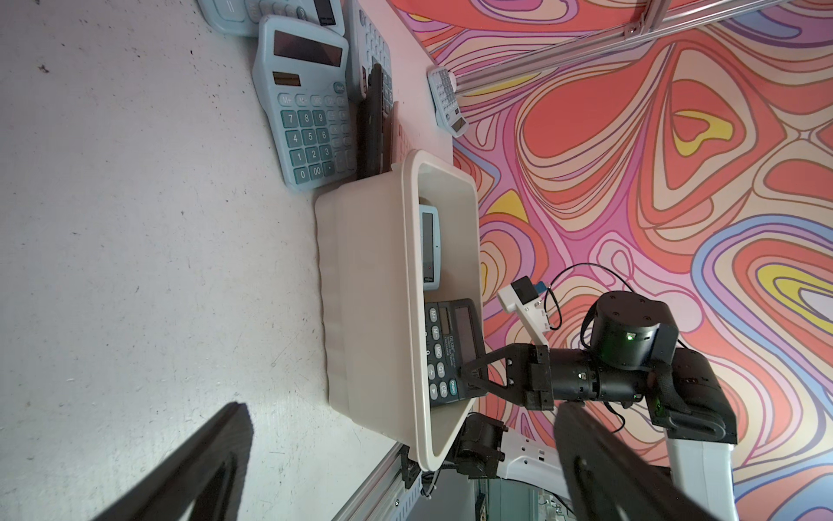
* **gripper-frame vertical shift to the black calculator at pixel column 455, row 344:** 18.8 cm down
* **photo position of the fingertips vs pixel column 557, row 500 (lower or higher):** higher
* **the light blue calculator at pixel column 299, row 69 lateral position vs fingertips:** 12.0 cm left
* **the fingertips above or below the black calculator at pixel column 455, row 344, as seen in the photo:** below
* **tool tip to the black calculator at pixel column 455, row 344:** 30.7 cm
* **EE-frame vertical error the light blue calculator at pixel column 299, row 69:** 11.3 cm up
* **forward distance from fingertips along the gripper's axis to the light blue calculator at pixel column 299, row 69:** 28.0 cm
